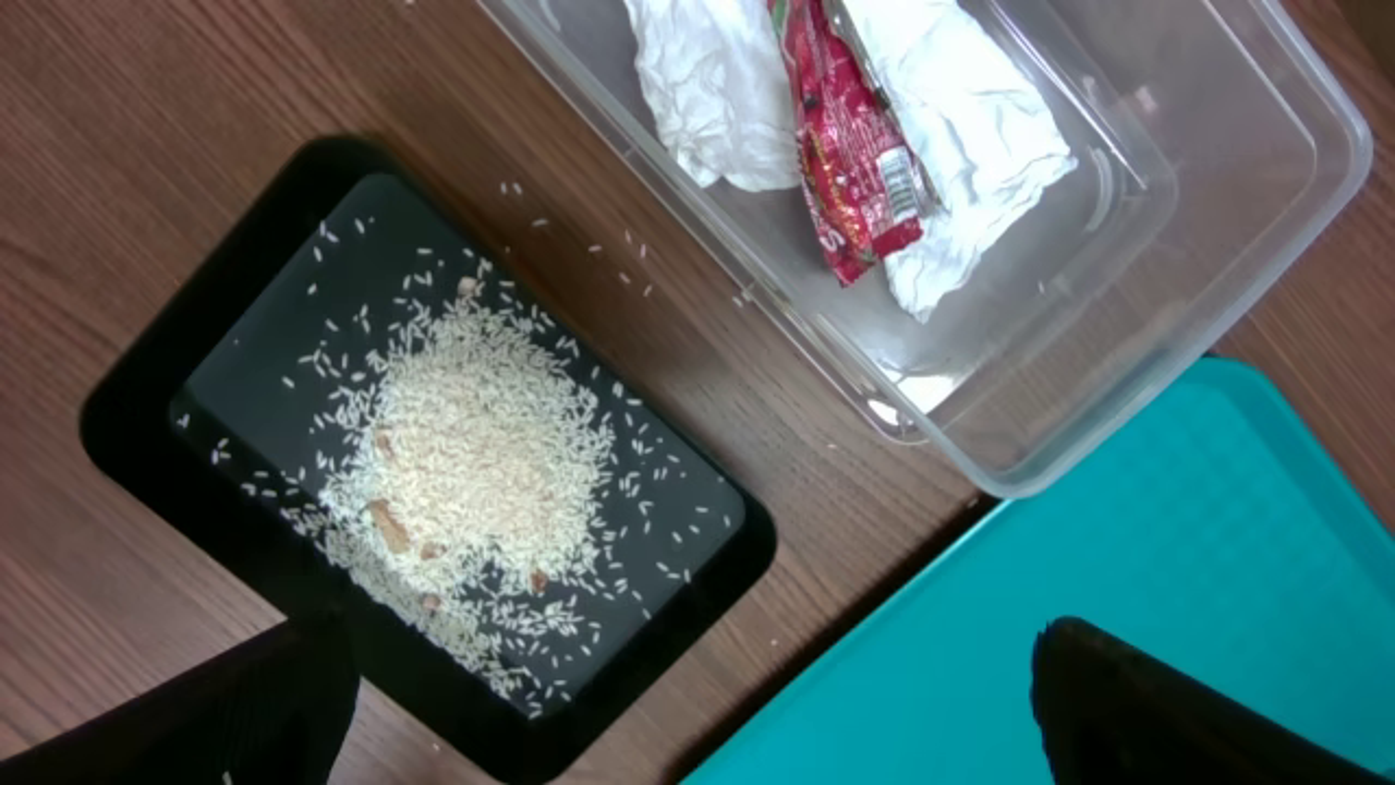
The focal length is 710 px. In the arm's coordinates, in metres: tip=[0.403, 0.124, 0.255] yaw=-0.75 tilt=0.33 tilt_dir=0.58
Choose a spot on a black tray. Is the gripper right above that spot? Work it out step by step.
Black tray: at (341, 227)
Spot straight below the gripper: (656, 389)
Error right in the image ≈ -0.148 m
Error up in the image ≈ 0.078 m
Image right, in the arm's axes = (cos(yaw), sin(yaw)) = (cos(-0.75), sin(-0.75)) = (0.732, -0.682)
Image up, in the arm's axes = (-sin(yaw), cos(yaw)) = (0.682, 0.732)
Move = error right × image right + error up × image up = -0.148 × (0.732, -0.682) + 0.078 × (0.682, 0.732) = (-0.055, 0.158) m
Target = tip + move = (0.403, 0.124) + (-0.055, 0.158) = (0.348, 0.282) m
Distance to move = √((-0.055)² + 0.158²) = 0.167 m
Lined up (within 0.02 m)? 0.167 ≥ 0.02, so no
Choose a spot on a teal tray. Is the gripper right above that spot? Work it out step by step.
Teal tray: at (1208, 544)
Spot straight below the gripper: (656, 389)
Error right in the image ≈ 0.301 m
Error up in the image ≈ -0.085 m
Image right, in the arm's axes = (cos(yaw), sin(yaw)) = (cos(-0.75), sin(-0.75)) = (0.732, -0.682)
Image up, in the arm's axes = (-sin(yaw), cos(yaw)) = (0.682, 0.732)
Move = error right × image right + error up × image up = 0.301 × (0.732, -0.682) + (-0.085) × (0.682, 0.732) = (0.162, -0.268) m
Target = tip + move = (0.403, 0.124) + (0.162, -0.268) = (0.565, -0.144) m
Distance to move = √(0.162² + (-0.268)²) = 0.313 m
Lined up (within 0.02 m)? 0.313 ≥ 0.02, so no
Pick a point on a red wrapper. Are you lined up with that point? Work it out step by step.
Red wrapper: at (864, 188)
Spot straight below the gripper: (656, 389)
Error right in the image ≈ 0.093 m
Error up in the image ≈ 0.096 m
Image right, in the arm's axes = (cos(yaw), sin(yaw)) = (cos(-0.75), sin(-0.75)) = (0.732, -0.682)
Image up, in the arm's axes = (-sin(yaw), cos(yaw)) = (0.682, 0.732)
Move = error right × image right + error up × image up = 0.093 × (0.732, -0.682) + 0.096 × (0.682, 0.732) = (0.134, 0.007) m
Target = tip + move = (0.403, 0.124) + (0.134, 0.007) = (0.537, 0.131) m
Distance to move = √(0.134² + 0.007²) = 0.134 m
Lined up (within 0.02 m)? 0.134 ≥ 0.02, so no
